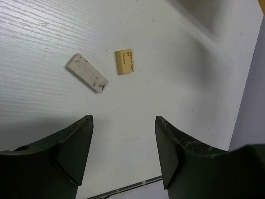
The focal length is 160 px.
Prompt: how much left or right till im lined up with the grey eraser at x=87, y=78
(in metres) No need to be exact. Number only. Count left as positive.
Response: 0.05

